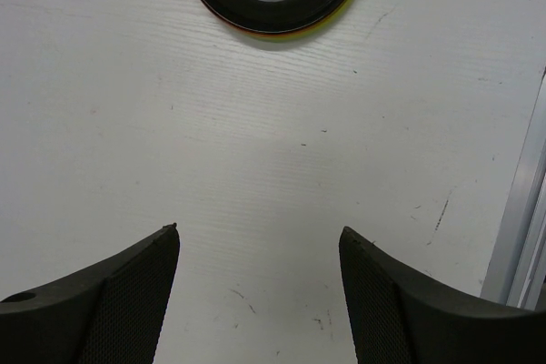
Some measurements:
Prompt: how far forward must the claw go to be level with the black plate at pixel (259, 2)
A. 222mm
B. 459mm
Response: A

